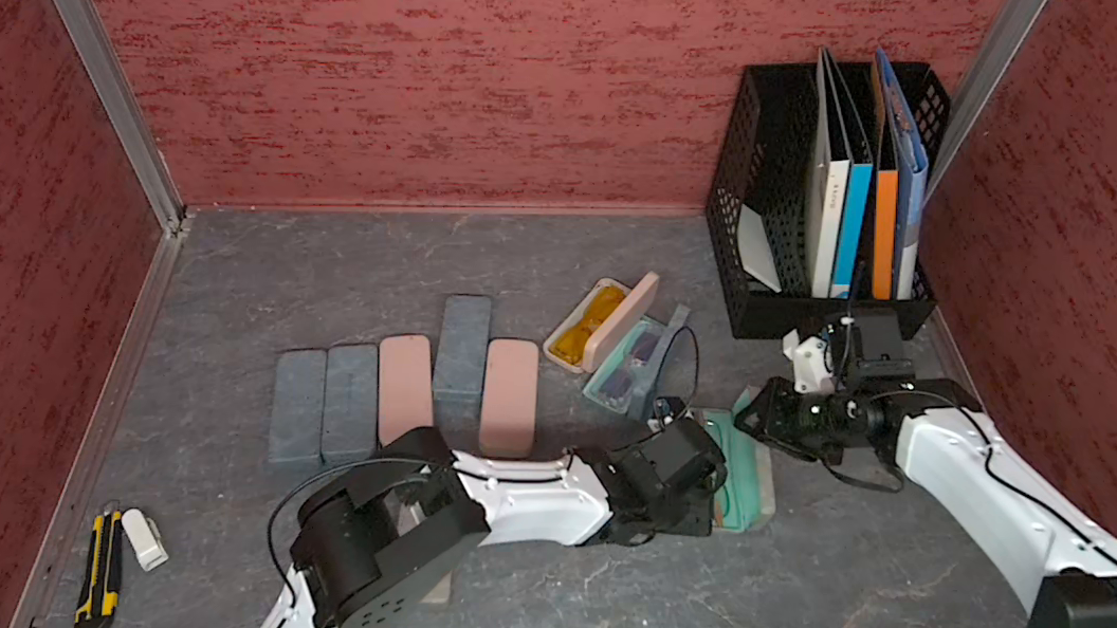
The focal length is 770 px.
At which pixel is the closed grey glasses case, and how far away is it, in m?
(300, 376), 0.999 m
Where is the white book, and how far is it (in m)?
(827, 191), 0.897 m
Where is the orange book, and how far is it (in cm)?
(884, 189), 89.4 cm
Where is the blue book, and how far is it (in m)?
(911, 184), 0.867 m
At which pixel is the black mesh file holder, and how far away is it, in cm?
(757, 213), 121.9 cm
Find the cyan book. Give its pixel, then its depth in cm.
(853, 250), 96.2 cm
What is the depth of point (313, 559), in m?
0.544
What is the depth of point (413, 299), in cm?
112.1
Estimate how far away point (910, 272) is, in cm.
98.6
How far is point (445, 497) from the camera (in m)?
0.551
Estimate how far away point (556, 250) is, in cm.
119.2
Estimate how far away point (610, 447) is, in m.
0.750
